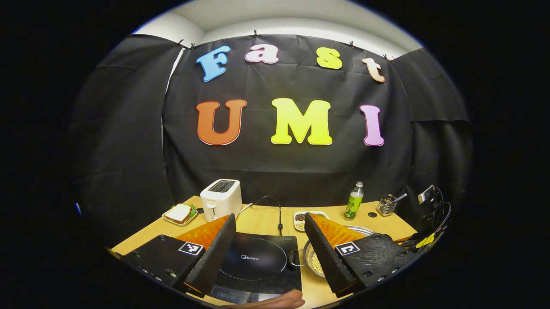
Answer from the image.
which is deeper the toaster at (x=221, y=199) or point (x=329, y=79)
point (x=329, y=79)
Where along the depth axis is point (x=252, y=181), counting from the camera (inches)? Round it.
30 in
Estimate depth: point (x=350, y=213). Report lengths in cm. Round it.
48 cm
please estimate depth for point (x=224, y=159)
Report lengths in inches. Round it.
30 in
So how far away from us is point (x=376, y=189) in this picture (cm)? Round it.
66 cm
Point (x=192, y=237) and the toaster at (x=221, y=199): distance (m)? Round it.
0.40 m
